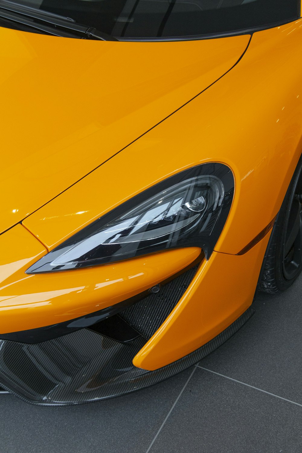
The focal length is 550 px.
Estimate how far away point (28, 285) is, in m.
1.420
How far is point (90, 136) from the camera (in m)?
1.631
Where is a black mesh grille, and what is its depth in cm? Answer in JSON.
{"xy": [158, 305], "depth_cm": 155.4}
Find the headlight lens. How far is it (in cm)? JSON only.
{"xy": [153, 221], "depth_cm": 147.8}
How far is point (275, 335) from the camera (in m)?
2.009
